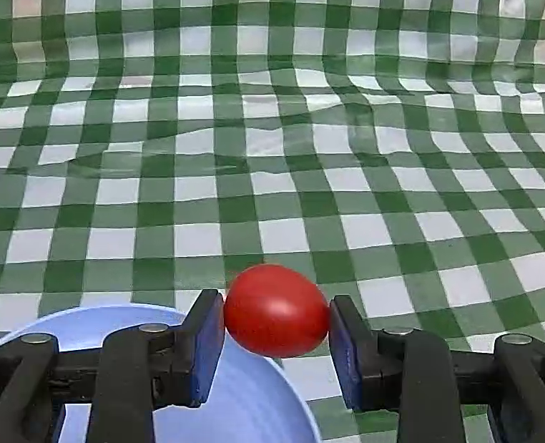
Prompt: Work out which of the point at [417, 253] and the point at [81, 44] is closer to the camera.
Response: The point at [417, 253]

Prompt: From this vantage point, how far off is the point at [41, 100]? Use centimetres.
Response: 50.2 cm

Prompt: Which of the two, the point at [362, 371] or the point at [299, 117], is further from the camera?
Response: The point at [299, 117]

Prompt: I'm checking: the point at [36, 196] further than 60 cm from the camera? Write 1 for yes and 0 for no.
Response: 0

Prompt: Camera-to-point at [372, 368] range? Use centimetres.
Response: 9.8 cm

